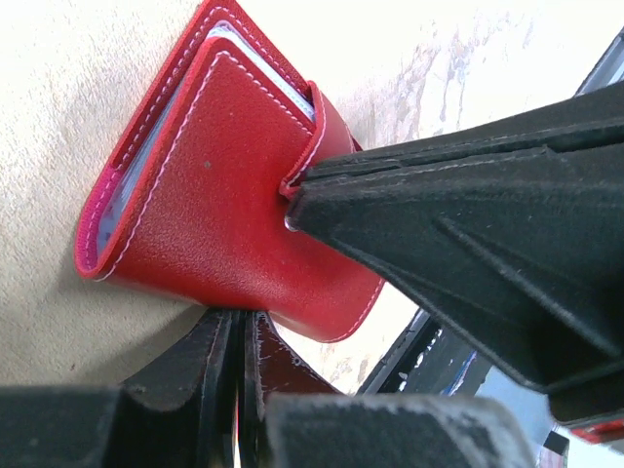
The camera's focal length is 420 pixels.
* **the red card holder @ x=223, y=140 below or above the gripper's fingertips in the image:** above
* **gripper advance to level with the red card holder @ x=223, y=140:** 1.0 cm
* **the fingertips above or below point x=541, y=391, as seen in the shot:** above
